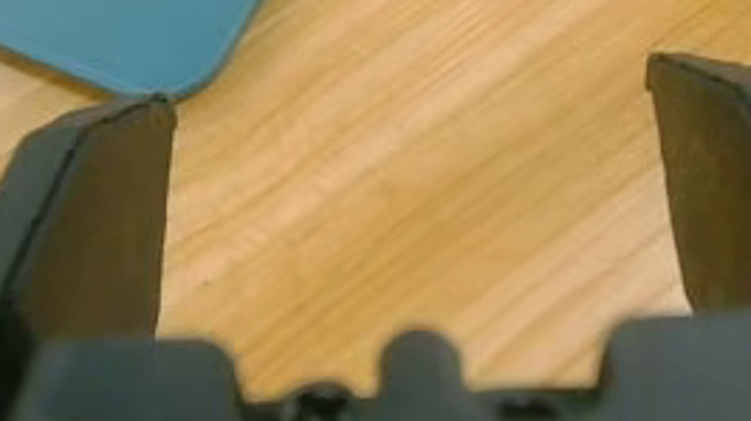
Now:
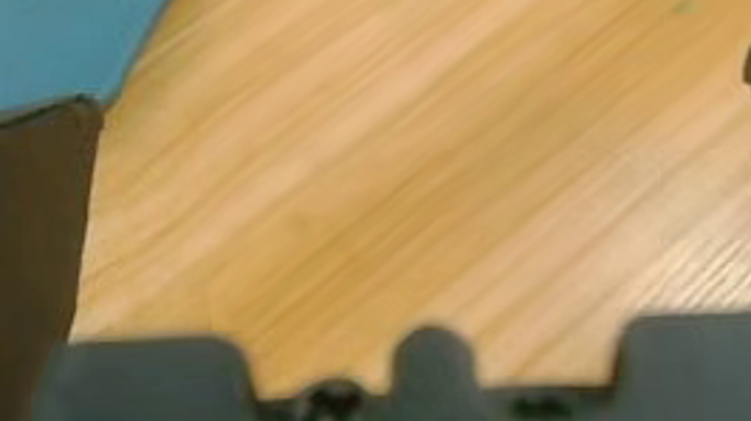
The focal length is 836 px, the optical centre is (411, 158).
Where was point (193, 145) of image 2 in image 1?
[292, 116]
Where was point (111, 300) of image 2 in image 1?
[208, 258]
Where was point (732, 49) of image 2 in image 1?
out of view
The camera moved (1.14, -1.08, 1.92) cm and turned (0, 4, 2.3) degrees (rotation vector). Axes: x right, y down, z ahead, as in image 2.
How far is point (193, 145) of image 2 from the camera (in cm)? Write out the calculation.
In image 1: (292, 116)
Lens distortion: small
Corrected for the turn = (292, 116) rotated by (0, -4, -2.3) degrees = (230, 122)
Shift in x = 230 − 193 = 37 px
Pixels from centre = 230 − 411 = -181 px
Depth = (focal length × move right − pixels from centre × move ahead) ÷ shift = (836 × 1.14 − (-181) × 1.92) ÷ 37 = (953.04 − (-347.52)) ÷ 37 = 1300.56 ÷ 37 = 35.2 cm
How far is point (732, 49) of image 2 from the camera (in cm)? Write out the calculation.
In image 1: out of view, so can't triangulate
Depth by eye ≈ 36.8 cm
